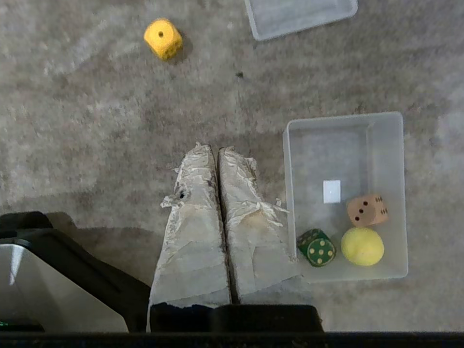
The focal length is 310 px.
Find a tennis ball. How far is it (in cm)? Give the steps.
Pixel: (362, 242)
Opposite edges: (362, 227), (362, 265)
Span in the image = 265 − 227 = 38 px
Physical span ≈ 6.4 cm
Depth = focal length × physical span ÷ span in the image = 310 × 6.4 ÷ 38 = 52.2 cm
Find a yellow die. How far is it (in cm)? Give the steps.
Pixel: (162, 36)
Opposite edges: (151, 48), (176, 29)
Span in the image = √((176 − 151)² + (48 − 29)²) = 31 px
Physical span ≈ 5.3 cm
Depth = focal length × physical span ÷ span in the image = 310 × 5.3 ÷ 31 = 53.0 cm
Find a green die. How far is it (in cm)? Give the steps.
Pixel: (314, 244)
Opposite edges: (305, 256), (328, 238)
Span in the image = √((328 − 305)² + (256 − 238)²) = 29 px
Physical span ≈ 4.9 cm
Depth = focal length × physical span ÷ span in the image = 310 × 4.9 ÷ 29 = 52.4 cm
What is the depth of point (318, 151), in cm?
56.5
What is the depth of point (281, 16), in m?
0.557
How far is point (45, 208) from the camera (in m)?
0.613
